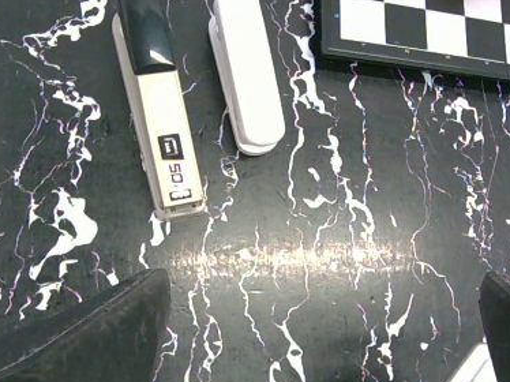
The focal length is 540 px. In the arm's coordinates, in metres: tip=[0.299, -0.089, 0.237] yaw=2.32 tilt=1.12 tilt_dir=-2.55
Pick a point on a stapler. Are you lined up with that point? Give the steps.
Stapler: at (160, 120)
Where the gripper would land if lowered straight down: (221, 317)
Offset right in the image ≈ -0.049 m
Offset up in the image ≈ 0.114 m
Image right, in the arm's axes = (cos(yaw), sin(yaw)) = (cos(2.32), sin(2.32)) = (-0.681, 0.732)
Image up, in the arm's axes = (-sin(yaw), cos(yaw)) = (-0.732, -0.681)
Move = offset right × image right + offset up × image up = -0.049 × (-0.681, 0.732) + 0.114 × (-0.732, -0.681) = (-0.050, -0.114) m
New position = tip + move = (0.299, -0.089) + (-0.050, -0.114) = (0.249, -0.203) m
Distance to move = √((-0.050)² + (-0.114)²) = 0.124 m
Lined up (within 0.02 m)? 0.124 ≥ 0.02, so no
